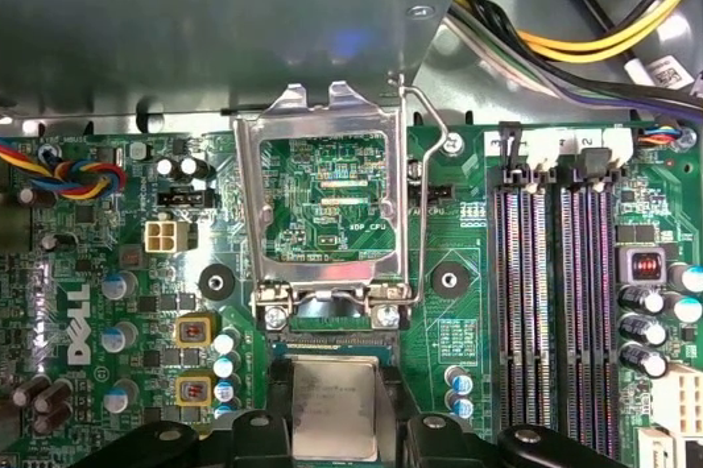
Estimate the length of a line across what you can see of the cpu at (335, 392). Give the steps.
Actual size ≈ 3.2 cm
Opposite edges: (335, 356), (335, 460)
Apparent size = 460 − 356 = 104 px
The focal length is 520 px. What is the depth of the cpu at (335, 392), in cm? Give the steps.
Depth = focal length × actual size ÷ apparent size = 520 × 3.2 ÷ 104 = 16.0 cm
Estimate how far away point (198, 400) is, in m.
0.16
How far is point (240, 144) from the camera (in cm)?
15.1
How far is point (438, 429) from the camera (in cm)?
11.0
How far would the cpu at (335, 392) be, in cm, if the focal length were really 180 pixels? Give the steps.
Depth = focal length × actual size ÷ apparent size = 180 × 3.2 ÷ 104 = 5.5 cm
